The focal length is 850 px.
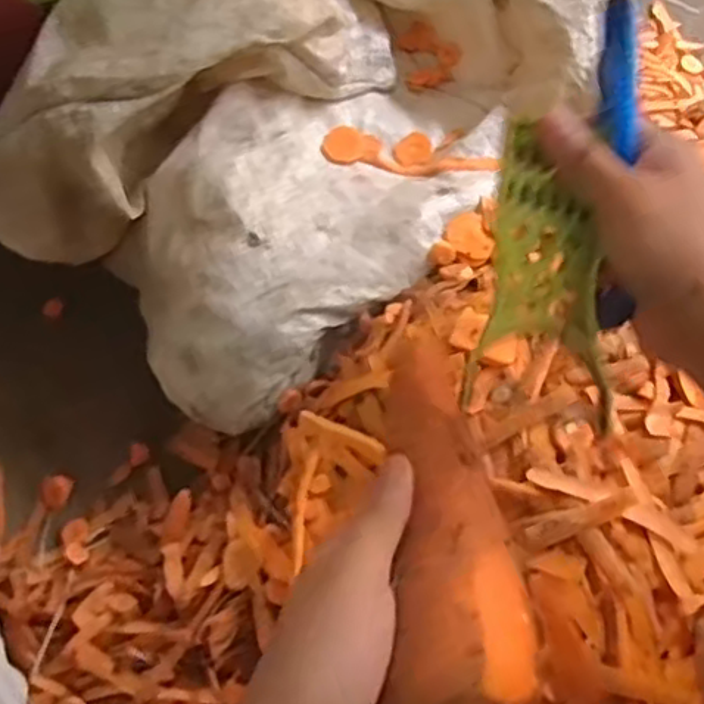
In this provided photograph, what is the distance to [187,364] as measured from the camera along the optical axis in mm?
731

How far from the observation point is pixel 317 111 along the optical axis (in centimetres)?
80.1

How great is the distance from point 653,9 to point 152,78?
0.648 m

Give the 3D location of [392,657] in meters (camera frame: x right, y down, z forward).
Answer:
(0.015, 0.096, 0.288)

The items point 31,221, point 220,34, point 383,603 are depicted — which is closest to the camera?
point 383,603

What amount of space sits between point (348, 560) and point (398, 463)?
0.042 m

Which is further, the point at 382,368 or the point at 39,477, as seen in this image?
the point at 39,477

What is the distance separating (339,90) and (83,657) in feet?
1.729

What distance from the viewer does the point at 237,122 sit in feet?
2.455

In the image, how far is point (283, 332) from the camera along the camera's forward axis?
0.693 metres

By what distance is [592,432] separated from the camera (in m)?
0.590

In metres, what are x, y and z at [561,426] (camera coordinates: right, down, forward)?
(0.150, 0.051, 0.599)

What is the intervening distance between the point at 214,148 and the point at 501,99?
0.935 feet

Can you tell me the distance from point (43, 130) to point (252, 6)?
0.645ft

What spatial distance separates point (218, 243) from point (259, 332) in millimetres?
85

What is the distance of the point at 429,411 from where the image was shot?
0.334 m

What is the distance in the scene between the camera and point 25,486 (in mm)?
827

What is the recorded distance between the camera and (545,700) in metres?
0.527

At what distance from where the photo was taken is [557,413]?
603 mm

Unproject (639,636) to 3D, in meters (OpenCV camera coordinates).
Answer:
(0.179, 0.173, 0.532)

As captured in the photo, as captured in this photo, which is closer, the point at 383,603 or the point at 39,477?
the point at 383,603

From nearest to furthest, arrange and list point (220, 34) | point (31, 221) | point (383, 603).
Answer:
point (383, 603) → point (220, 34) → point (31, 221)
